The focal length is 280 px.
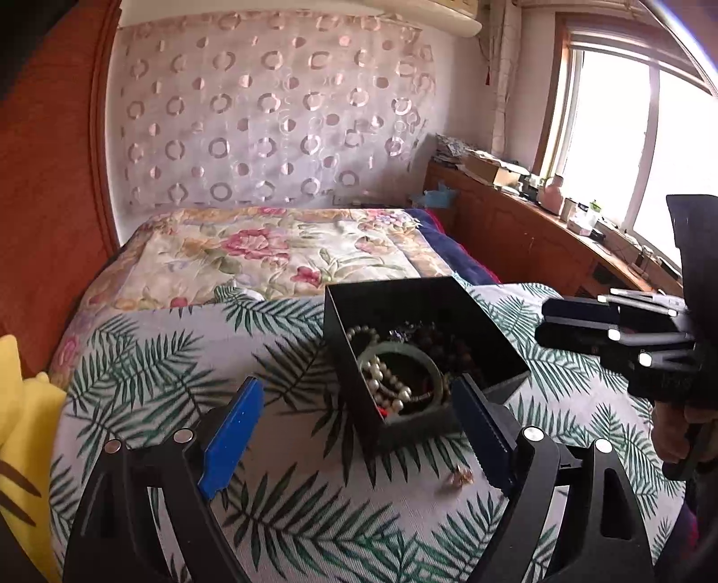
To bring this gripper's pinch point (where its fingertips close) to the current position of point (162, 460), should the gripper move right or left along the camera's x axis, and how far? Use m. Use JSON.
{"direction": "left", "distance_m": 0.055}

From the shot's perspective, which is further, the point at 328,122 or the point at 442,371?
the point at 328,122

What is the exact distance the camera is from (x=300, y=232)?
3.563 feet

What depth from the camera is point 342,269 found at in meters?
0.878

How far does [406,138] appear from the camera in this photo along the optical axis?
176.7cm

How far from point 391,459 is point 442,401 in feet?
0.194

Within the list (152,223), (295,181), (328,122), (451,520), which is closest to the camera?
(451,520)

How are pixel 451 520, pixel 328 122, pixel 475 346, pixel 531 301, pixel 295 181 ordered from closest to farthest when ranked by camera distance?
pixel 451 520 → pixel 475 346 → pixel 531 301 → pixel 328 122 → pixel 295 181

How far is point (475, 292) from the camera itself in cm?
35.1

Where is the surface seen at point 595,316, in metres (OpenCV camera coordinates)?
(0.160, 0.007, 0.136)

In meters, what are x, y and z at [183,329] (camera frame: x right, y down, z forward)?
(-0.171, 0.023, 0.230)

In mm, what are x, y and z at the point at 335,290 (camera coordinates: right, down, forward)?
(-18, -12, 221)

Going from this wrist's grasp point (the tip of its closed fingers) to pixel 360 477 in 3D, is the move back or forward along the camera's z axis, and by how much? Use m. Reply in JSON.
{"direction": "forward", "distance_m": 0.026}

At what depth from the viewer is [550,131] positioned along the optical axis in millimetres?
1242

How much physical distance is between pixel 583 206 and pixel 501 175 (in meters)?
0.559

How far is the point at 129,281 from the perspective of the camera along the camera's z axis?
1.985 feet

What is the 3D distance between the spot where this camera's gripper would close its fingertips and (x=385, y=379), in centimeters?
8.6

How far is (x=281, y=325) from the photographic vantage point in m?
0.256

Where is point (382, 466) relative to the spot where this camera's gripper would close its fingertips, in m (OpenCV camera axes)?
(0.016, 0.074, 0.034)

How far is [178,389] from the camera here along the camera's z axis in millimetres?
181

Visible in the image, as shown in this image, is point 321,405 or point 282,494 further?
point 321,405

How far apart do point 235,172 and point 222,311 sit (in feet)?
5.745

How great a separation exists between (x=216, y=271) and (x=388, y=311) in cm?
71.1

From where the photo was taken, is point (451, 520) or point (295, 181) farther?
point (295, 181)

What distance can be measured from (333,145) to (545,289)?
1763 mm

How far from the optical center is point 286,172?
171.5cm

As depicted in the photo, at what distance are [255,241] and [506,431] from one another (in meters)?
1.039
